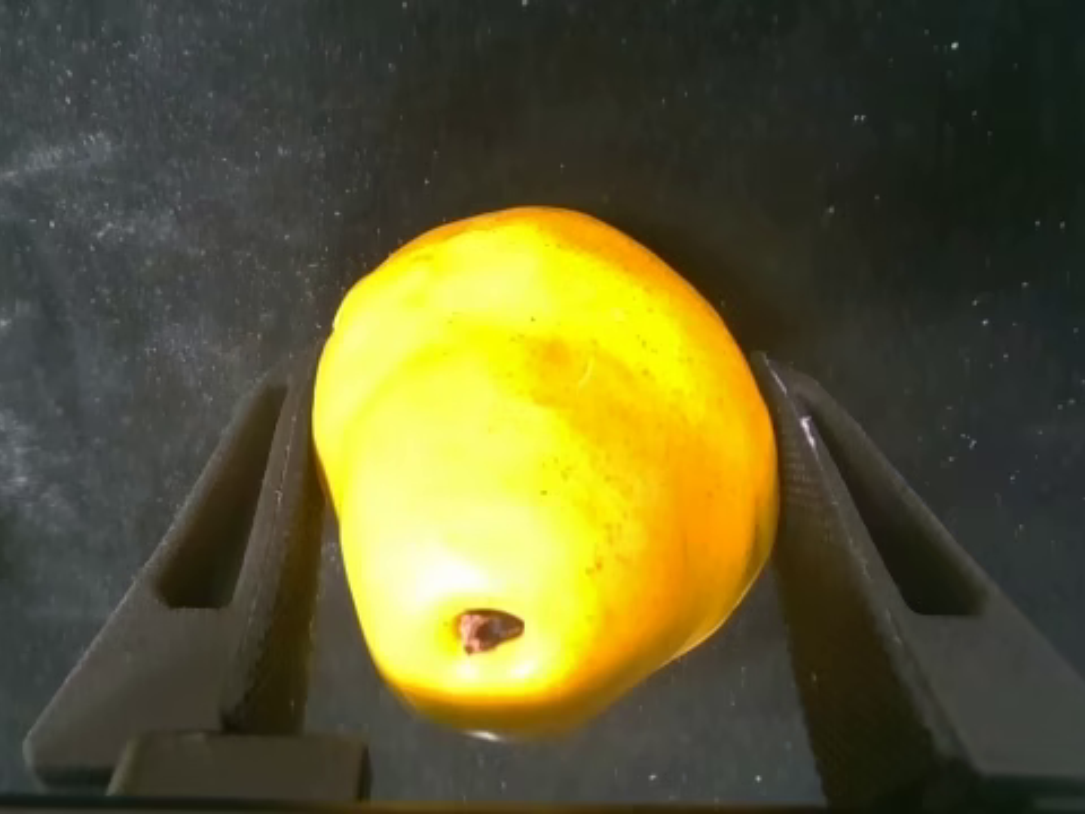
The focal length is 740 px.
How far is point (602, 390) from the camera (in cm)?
8.5
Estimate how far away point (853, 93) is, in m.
0.106
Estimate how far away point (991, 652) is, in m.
0.076
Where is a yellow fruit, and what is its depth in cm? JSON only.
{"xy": [545, 439], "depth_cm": 7.9}
